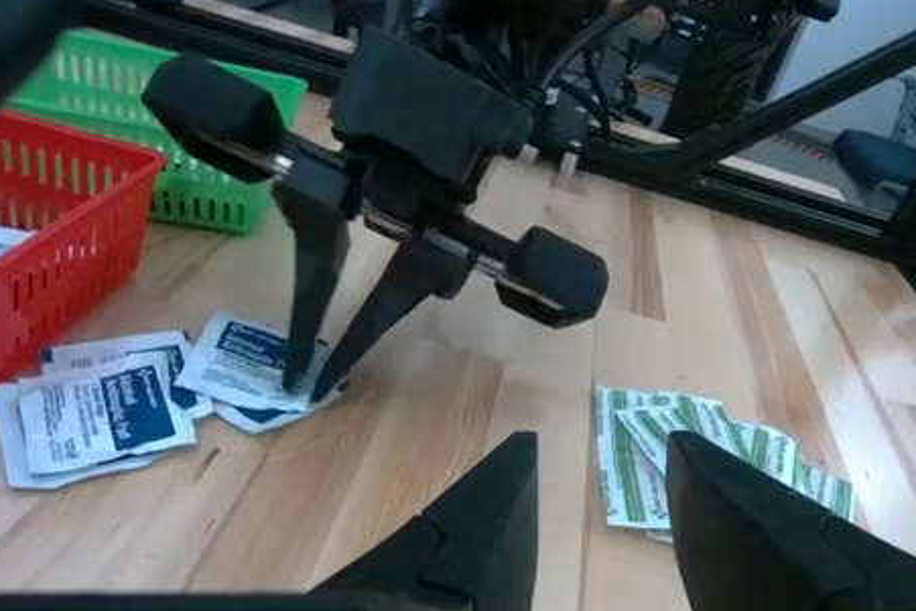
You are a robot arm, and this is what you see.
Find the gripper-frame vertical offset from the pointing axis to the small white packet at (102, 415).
4.5 centimeters down
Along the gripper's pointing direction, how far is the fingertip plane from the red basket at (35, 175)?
19.7 centimeters
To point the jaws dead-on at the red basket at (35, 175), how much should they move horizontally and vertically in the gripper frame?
23.5 centimeters to the left, 3.1 centimeters up
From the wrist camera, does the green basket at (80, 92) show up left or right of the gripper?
left
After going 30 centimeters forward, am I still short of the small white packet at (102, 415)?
no
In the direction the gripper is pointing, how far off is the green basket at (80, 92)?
30.6 centimeters
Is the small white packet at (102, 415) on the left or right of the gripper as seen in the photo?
left
